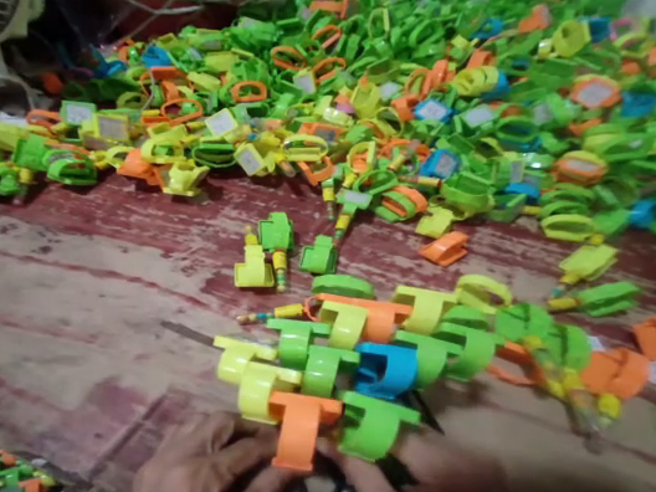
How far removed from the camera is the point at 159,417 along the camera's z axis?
249 millimetres

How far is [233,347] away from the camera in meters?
0.193

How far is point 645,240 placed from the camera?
57.6 centimetres

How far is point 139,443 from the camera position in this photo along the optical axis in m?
0.232

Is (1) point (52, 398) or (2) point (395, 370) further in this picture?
(1) point (52, 398)

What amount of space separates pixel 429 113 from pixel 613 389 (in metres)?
0.482

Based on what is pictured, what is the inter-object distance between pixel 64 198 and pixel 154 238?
0.454 feet

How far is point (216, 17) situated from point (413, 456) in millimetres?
955

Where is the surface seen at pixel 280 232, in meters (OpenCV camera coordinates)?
(-0.050, -0.017, 0.393)

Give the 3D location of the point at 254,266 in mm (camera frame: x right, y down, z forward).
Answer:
(-67, 25, 346)

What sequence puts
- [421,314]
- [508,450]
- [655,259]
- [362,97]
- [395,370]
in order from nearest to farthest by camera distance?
[395,370], [421,314], [508,450], [655,259], [362,97]

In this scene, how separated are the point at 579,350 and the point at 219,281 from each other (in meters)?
0.317

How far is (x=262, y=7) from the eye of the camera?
73.7cm

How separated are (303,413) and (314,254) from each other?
242mm

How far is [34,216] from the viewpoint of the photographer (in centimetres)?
38.8

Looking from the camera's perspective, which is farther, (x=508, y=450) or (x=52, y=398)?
(x=508, y=450)

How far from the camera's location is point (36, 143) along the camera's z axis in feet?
1.348

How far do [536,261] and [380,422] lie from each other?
39.5cm

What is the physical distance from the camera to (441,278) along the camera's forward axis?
0.430m

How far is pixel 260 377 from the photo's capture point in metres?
0.178

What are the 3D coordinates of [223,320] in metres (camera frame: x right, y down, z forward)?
(-0.092, 0.088, 0.327)

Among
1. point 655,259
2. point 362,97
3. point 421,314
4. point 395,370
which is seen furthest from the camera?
point 362,97
